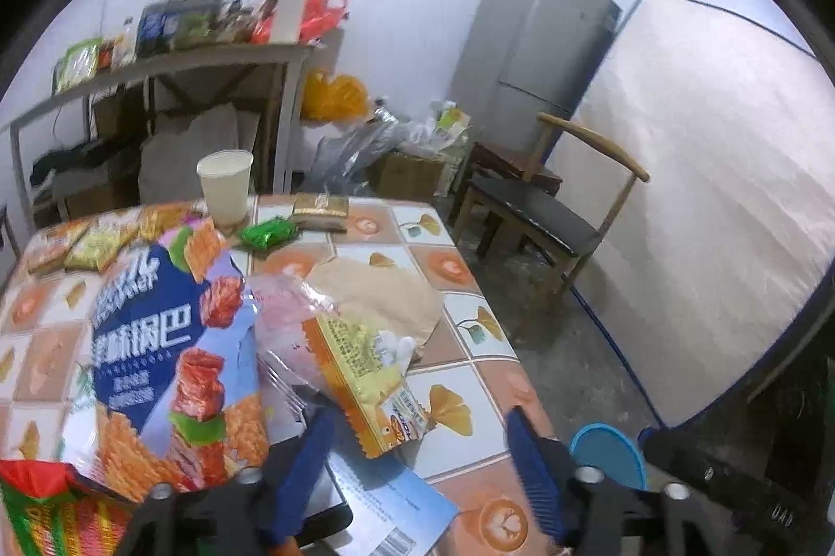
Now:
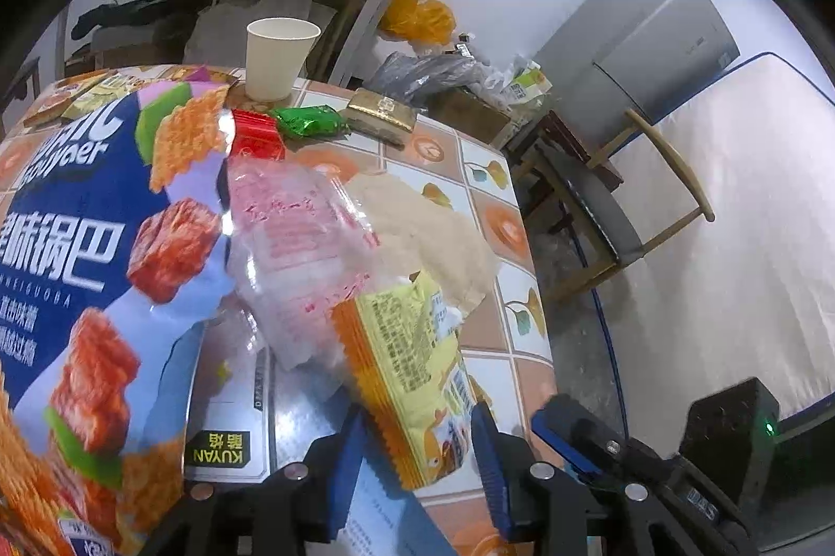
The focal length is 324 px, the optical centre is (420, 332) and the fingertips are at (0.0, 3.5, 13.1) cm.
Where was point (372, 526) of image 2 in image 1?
[379, 491]
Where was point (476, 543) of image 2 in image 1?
[481, 506]
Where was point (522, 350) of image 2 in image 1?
[480, 354]
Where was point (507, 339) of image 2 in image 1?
[465, 350]
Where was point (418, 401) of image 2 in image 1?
[366, 383]
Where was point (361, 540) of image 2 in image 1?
[373, 502]
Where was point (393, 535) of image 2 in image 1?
[396, 496]
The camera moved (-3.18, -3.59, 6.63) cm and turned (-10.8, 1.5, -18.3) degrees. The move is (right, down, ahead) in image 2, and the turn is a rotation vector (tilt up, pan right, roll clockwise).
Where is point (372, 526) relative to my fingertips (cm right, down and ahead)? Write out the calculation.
In image 1: (379, 491)
Lens distortion: too large to triangulate
Depth by eye ≈ 11.9 cm
Right of the camera ≈ -2.1 cm
Down from the camera ≈ 8.3 cm
Offset = (right, down, depth) − fingertips = (-2.1, 8.3, 11.9) − (0.0, 3.5, 13.1) = (-2.1, 4.8, -1.2) cm
Is that point where the fingertips would close? no
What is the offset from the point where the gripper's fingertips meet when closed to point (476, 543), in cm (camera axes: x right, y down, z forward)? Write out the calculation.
In image 1: (481, 506)
Lens distortion: too large to triangulate
Depth by eye ≈ 16.7 cm
Right of the camera ≈ 3.4 cm
Down from the camera ≈ 13.0 cm
Offset = (right, down, depth) − fingertips = (3.4, 13.0, 16.7) − (0.0, 3.5, 13.1) = (3.4, 9.5, 3.6) cm
Is that point where the fingertips would close? no
